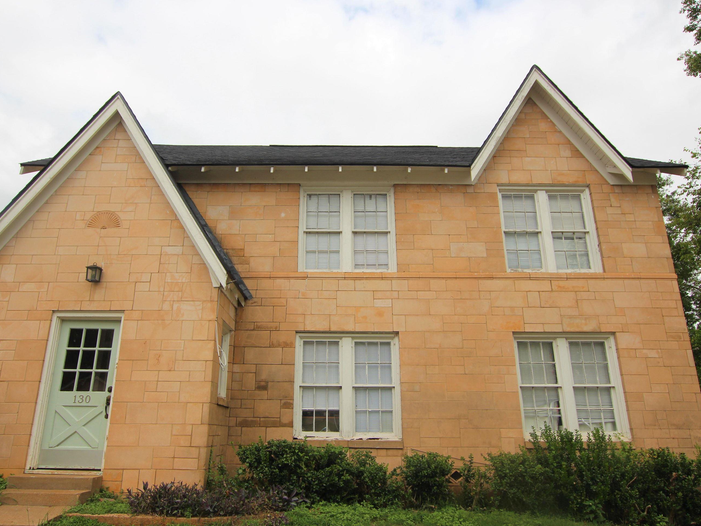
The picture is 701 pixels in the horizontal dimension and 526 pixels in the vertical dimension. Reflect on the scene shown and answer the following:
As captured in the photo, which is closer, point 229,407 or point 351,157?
point 229,407

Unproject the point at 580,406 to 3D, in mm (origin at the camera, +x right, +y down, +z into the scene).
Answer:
(4207, 2627, 9421)

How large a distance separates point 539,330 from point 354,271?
3.66m

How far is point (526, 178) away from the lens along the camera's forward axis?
1074 centimetres

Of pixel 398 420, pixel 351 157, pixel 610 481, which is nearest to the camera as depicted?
pixel 610 481

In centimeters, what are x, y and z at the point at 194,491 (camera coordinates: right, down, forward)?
(-209, 305, 677)

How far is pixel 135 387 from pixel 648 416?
29.0ft

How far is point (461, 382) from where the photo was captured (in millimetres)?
9394

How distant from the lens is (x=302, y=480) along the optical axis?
24.7 ft

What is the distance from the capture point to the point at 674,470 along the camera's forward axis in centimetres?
808

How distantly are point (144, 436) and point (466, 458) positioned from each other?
5347 millimetres

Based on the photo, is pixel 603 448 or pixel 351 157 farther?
pixel 351 157

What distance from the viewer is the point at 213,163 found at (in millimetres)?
10213

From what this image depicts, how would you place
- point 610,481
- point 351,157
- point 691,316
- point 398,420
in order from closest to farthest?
point 610,481, point 398,420, point 351,157, point 691,316

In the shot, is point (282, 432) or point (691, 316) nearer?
point (282, 432)

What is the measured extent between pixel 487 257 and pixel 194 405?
20.0ft

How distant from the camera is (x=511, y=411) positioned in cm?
925

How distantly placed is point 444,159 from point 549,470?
20.6 ft

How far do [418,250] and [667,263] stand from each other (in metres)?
4.97

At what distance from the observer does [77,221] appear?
8714mm

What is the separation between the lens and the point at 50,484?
7.13 meters

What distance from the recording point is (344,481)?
25.1ft

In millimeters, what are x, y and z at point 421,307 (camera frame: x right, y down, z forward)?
(1357, 843, 9794)
